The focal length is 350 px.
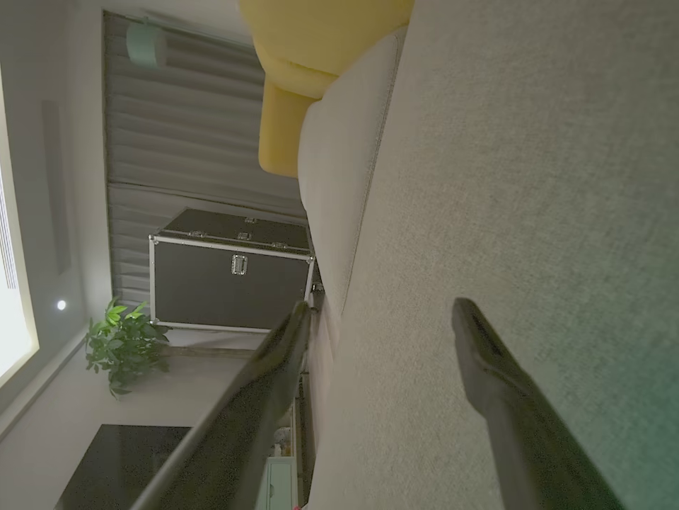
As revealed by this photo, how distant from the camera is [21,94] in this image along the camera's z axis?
9.136 ft

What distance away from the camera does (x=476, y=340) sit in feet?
0.267

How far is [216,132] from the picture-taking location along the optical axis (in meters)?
3.532

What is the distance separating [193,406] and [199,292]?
3.633ft

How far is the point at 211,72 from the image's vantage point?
338.0cm

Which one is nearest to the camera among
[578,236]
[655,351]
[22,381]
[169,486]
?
[169,486]

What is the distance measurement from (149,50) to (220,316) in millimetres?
2060

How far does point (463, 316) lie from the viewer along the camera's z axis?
9.1 cm

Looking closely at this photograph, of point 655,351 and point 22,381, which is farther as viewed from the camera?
point 22,381

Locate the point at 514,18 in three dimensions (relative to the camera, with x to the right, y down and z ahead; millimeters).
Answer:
(84, -114, 165)

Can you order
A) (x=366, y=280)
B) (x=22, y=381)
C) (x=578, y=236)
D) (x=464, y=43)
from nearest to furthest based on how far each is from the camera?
(x=578, y=236) < (x=464, y=43) < (x=366, y=280) < (x=22, y=381)

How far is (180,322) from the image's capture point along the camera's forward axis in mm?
2852

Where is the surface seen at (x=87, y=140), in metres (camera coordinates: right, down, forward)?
(-2.269, -1.026, 3.415)

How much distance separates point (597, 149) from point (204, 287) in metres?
2.925

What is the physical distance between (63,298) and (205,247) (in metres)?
1.946

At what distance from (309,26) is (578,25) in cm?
85.0

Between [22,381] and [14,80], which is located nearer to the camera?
[14,80]

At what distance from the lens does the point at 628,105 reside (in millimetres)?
101

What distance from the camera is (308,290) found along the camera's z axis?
2.918 m

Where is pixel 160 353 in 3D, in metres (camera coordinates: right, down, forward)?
(-1.728, 0.960, 3.478)

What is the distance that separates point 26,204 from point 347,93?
3306 millimetres

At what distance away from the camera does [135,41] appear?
2.772 m

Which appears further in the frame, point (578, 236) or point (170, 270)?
point (170, 270)
